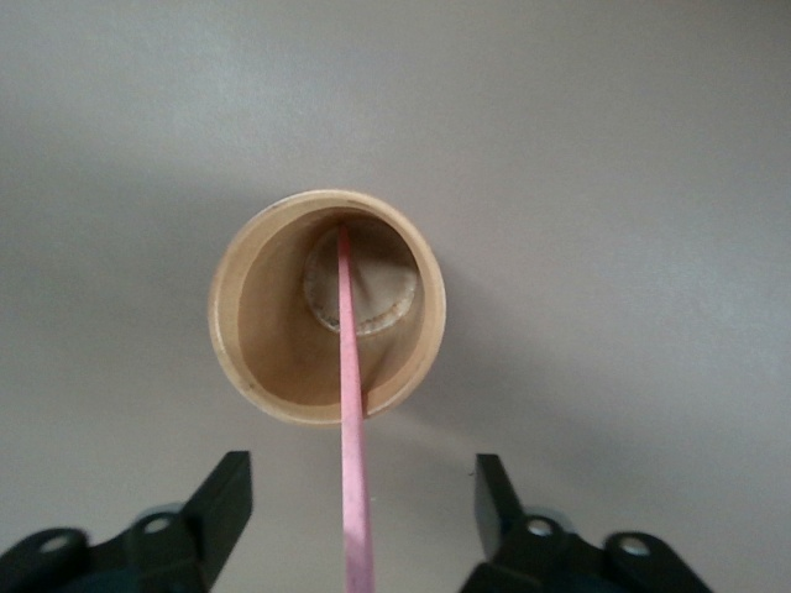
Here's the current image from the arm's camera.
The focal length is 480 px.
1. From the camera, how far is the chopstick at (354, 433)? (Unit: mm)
approximately 153 millimeters
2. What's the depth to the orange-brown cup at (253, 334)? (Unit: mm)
approximately 184 millimeters
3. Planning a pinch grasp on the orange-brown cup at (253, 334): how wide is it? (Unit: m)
approximately 0.079 meters
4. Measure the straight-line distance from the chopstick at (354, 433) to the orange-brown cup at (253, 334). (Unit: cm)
approximately 5.9 centimeters
